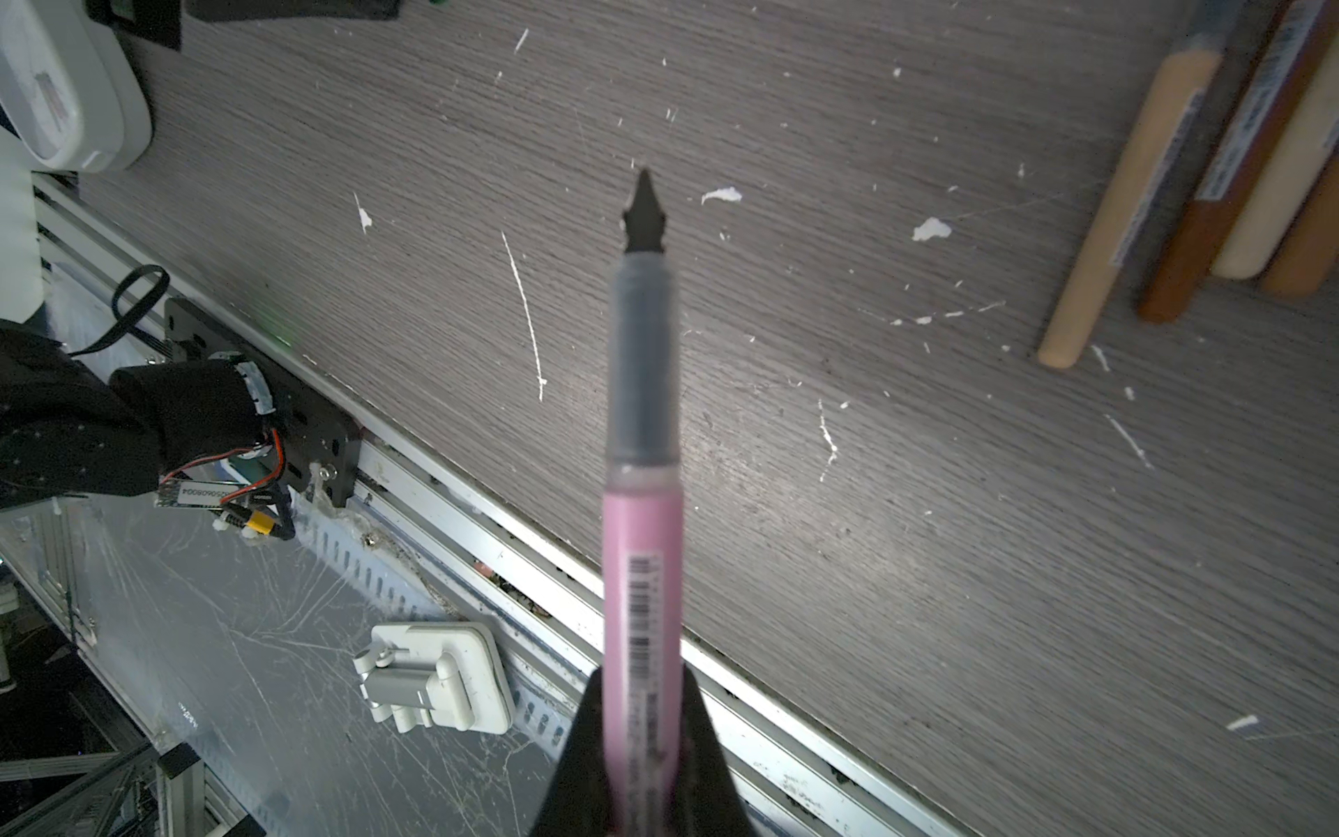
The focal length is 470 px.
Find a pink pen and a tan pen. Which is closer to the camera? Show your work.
Pink pen: pixel (644, 489), depth ≈ 6.2 cm
Tan pen: pixel (1188, 68), depth ≈ 12.7 cm
Compare the depths: 6.2 < 12.7
Answer: pink pen
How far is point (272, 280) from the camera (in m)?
0.31
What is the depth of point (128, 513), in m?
0.47
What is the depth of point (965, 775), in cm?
19.5
